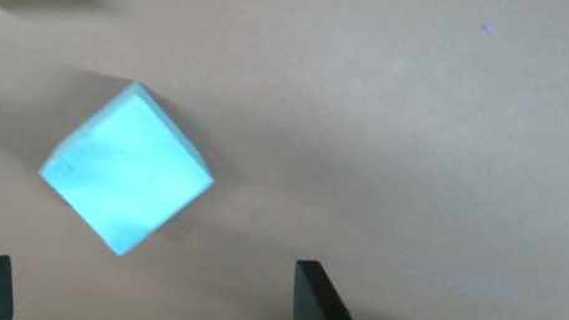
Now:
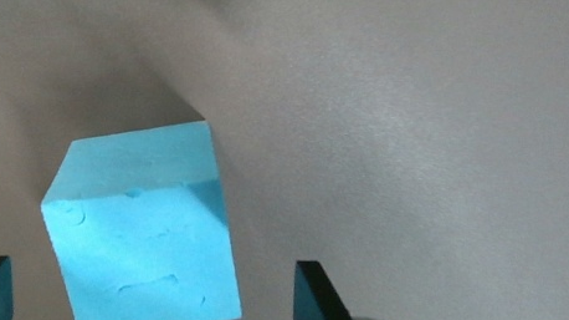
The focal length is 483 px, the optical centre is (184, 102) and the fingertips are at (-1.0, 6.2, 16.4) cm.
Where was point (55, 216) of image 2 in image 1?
[54, 175]
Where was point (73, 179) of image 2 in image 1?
[56, 149]
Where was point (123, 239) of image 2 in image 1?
[104, 167]
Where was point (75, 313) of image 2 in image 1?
[103, 237]
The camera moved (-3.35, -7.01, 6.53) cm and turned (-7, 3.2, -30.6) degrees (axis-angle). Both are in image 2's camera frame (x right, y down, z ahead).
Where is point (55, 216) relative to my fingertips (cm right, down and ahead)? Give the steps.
Same point in image 1: (54, 175)
Lens distortion: small
Corrected for the turn = (54, 175) rotated by (7, -3.2, 30.6) degrees = (22, 35)
Parallax in y = 35 − 216 = -181 px
Pixels from centre = 35 − 102 = -67 px
Depth = (focal length × move down − pixels from centre × move ahead) ÷ parallax = (483 × (-7.01) − (-67) × 6.53) ÷ (-181) = (-3385.83 − (-437.51)) ÷ (-181) = -2948.32 ÷ (-181) = 16.3 cm
Right of the camera = (x − centre x) × depth ÷ focal length = (55 − 184) × 16.3 ÷ 483 = -4.4 cm
Down from the camera = (y − centre y) × depth ÷ focal length = (216 − 102) × 16.3 ÷ 483 = 3.8 cm
Offset = (right, down, depth) − fingertips = (-4.4, 3.8, 16.3) − (-1.0, 6.2, 16.4) = (-3.4, -2.4, -0.1) cm
Would the fingertips close on that exact spot? no
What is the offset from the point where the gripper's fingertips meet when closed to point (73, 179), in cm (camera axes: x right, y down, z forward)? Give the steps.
Same point in image 1: (56, 149)
Lens distortion: small
Corrected for the turn = (56, 149) rotated by (7, -3.2, 30.6) degrees = (37, 13)
Parallax in y = 13 − 179 = -166 px
Pixels from centre = 13 − 102 = -89 px
Depth = (focal length × move down − pixels from centre × move ahead) ÷ parallax = (483 × (-7.01) − (-89) × 6.53) ÷ (-166) = (-3385.83 − (-581.17)) ÷ (-166) = -2804.66 ÷ (-166) = 16.9 cm
Right of the camera = (x − centre x) × depth ÷ focal length = (73 − 184) × 16.9 ÷ 483 = -3.9 cm
Down from the camera = (y − centre y) × depth ÷ focal length = (179 − 102) × 16.9 ÷ 483 = 2.7 cm
Offset = (right, down, depth) − fingertips = (-3.9, 2.7, 16.9) − (-1.0, 6.2, 16.4) = (-2.9, -3.5, 0.5) cm
Would the fingertips close on that exact spot? no
